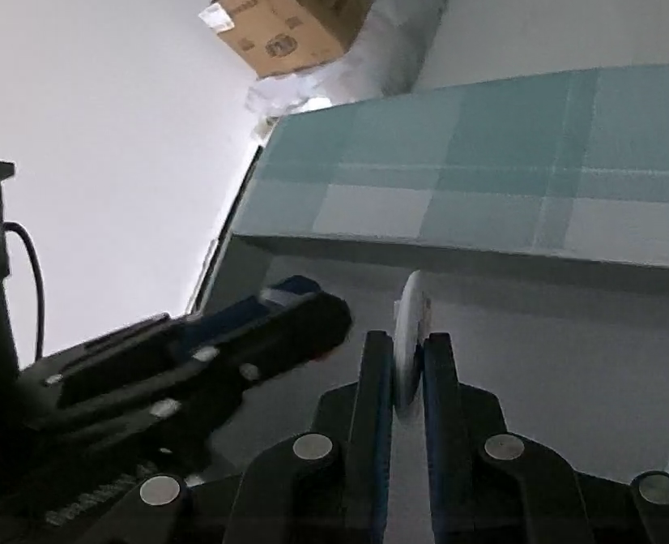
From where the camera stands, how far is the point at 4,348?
0.15 metres

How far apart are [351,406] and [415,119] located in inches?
7.37

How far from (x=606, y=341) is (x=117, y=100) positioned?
1.00m

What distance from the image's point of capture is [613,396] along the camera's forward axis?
12.8 cm

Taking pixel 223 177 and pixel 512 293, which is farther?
pixel 223 177

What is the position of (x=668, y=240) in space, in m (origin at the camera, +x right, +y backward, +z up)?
(0.109, -0.137, 0.008)

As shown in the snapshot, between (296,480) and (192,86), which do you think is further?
(192,86)

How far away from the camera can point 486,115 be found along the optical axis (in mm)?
212

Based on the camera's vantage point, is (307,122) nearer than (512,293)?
No

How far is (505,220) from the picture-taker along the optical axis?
189 mm

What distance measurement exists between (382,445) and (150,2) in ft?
3.51

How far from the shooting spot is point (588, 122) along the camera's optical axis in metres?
0.17

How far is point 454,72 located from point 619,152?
763 millimetres

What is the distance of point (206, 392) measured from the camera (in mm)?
130

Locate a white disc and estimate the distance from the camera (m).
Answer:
(412, 331), 0.114 m

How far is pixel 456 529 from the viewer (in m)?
0.06

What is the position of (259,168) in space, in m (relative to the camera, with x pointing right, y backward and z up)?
(-0.052, -0.335, 0.070)

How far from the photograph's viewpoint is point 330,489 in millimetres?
76
